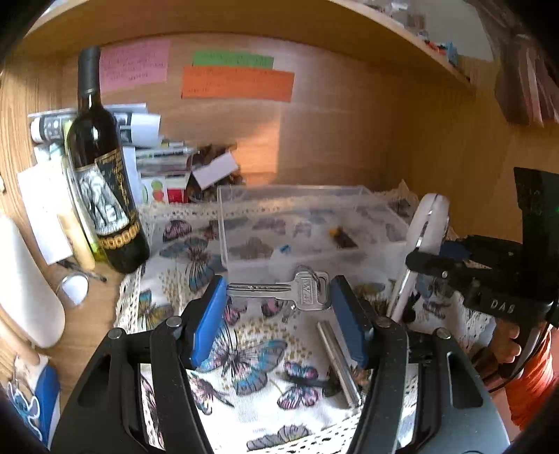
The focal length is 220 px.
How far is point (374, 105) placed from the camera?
1.385 ft

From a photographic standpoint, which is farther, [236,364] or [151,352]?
[236,364]

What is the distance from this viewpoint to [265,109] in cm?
36.3

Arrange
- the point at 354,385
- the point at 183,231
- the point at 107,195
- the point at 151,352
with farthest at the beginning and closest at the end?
the point at 183,231
the point at 107,195
the point at 354,385
the point at 151,352

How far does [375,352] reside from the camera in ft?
0.203

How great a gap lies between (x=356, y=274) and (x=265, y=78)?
1.201 ft

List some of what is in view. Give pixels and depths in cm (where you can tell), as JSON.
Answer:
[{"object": "clear plastic box", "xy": [279, 223]}, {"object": "butterfly-print cloth", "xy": [244, 352], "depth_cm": 17.9}]

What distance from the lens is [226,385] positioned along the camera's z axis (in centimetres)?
14.7

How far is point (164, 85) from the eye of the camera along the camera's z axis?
269 millimetres

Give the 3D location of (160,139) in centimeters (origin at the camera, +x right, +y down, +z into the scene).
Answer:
(-20.0, -14.6, 30.0)

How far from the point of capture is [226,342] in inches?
7.27

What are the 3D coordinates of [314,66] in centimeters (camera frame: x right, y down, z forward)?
(6.9, -31.3, 33.4)

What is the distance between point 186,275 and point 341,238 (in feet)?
0.780

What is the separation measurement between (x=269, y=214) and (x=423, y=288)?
0.291 m

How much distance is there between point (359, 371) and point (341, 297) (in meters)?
0.143

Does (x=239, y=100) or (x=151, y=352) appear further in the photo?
(x=239, y=100)

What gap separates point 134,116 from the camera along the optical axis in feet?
0.635

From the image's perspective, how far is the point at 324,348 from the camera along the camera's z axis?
7.55 inches
